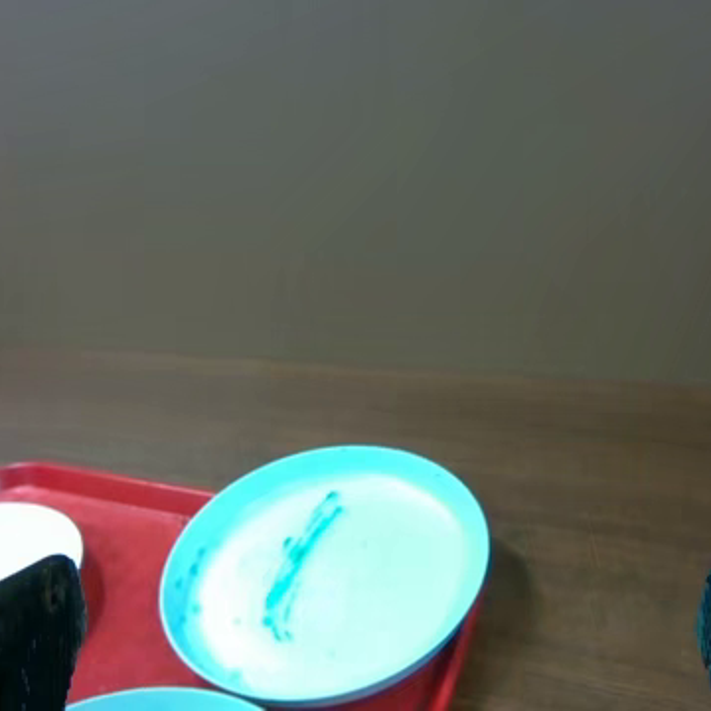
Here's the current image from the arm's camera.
Determine the axial distance between the fingertips and the plate at (324, 569). Answer in cm. Answer: Around 21.2 cm forward.
Determine the axial distance between the fingertips and the red tray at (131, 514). Answer in cm. Answer: Around 29.2 cm forward.
If the gripper were to line up with the red tray, would it shift left or right? Answer: The answer is left.
Give me the side offset to the plate at (324, 569), measured from the fingertips. Answer in cm. Answer: Roughly 4.0 cm left for the plate at (324, 569).
